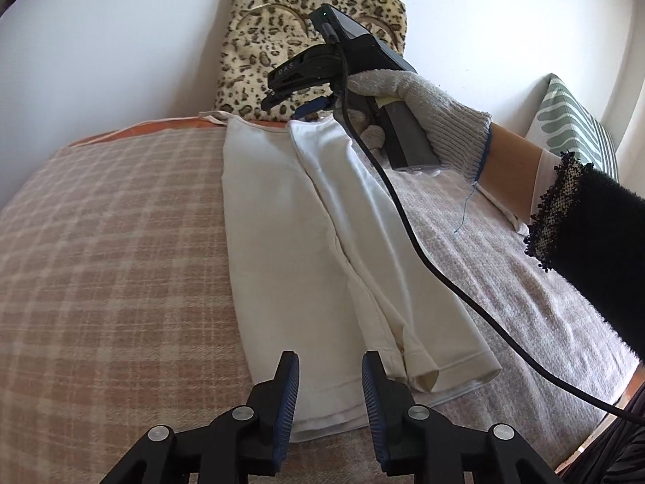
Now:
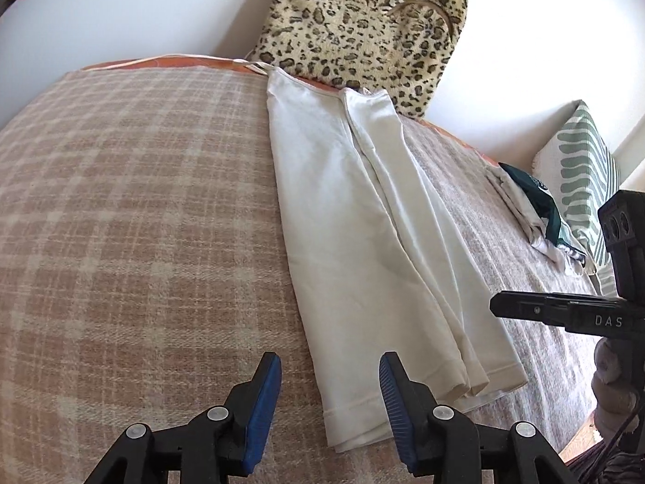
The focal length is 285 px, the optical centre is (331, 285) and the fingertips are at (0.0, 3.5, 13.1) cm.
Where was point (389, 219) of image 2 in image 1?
[333, 233]
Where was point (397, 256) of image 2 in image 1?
[338, 265]
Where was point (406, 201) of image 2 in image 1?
[350, 214]
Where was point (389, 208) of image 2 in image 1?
[333, 223]
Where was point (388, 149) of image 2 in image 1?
[335, 168]
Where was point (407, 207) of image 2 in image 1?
[351, 220]
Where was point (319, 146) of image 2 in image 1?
[269, 179]
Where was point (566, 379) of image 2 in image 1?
[572, 369]
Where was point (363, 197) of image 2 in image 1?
[310, 217]
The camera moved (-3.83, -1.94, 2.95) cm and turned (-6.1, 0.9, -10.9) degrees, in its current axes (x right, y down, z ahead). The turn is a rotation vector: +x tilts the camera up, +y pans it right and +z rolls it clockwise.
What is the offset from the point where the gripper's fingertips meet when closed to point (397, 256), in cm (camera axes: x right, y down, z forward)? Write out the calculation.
Match in image 1: (338, 265)
Lens distortion: small
With the camera's turn undone = (338, 265) rotated by (6.1, -0.9, 10.9) degrees = (340, 236)
Parallax in x = 340 − 397 = -57 px
Pixels from centre = 340 − 331 = 9 px
Depth = (focal length × move right − pixels from centre × move ahead) ÷ parallax = (285 × (-3.83) − 9 × 2.95) ÷ (-57) = (-1091.55 − 26.55) ÷ (-57) = -1118.1 ÷ (-57) = 19.6 cm
Right of the camera ≈ 4.7 cm
Down from the camera ≈ -2.0 cm
Offset = (right, down, depth) − fingertips = (4.7, -2.0, 19.6) − (0.0, 3.5, 13.1) = (4.7, -5.5, 6.5) cm
Between the fingers? no
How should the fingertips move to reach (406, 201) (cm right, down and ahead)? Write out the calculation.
Match in image 1: (350, 214)
Lens distortion: too large to triangulate
Depth ≈ 24.6 cm
Right of the camera ≈ 6.9 cm
Down from the camera ≈ -7.7 cm
Offset = (right, down, depth) − fingertips = (6.9, -7.7, 24.6) − (0.0, 3.5, 13.1) = (6.9, -11.2, 11.5) cm
Between the fingers? no
